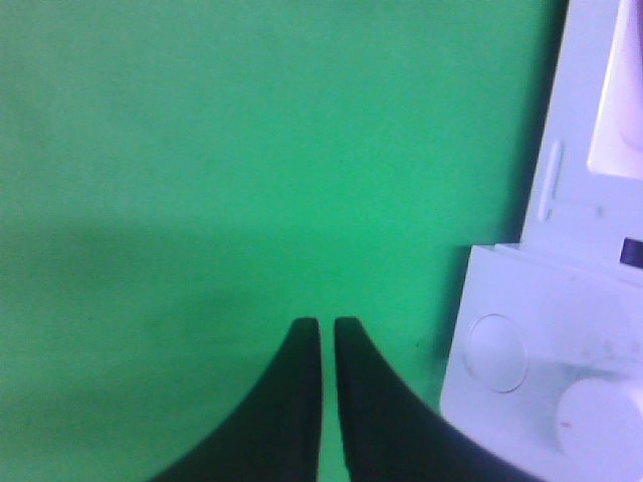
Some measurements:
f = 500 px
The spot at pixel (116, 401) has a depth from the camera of 19.4 cm.
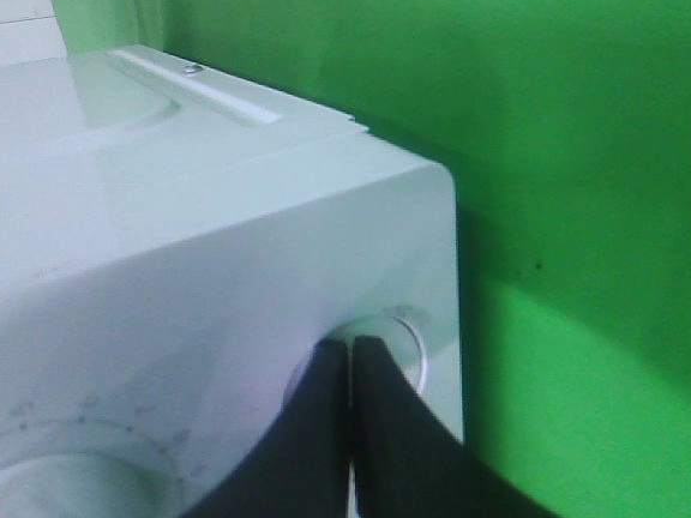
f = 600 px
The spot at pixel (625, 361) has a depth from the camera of 11.6 cm.
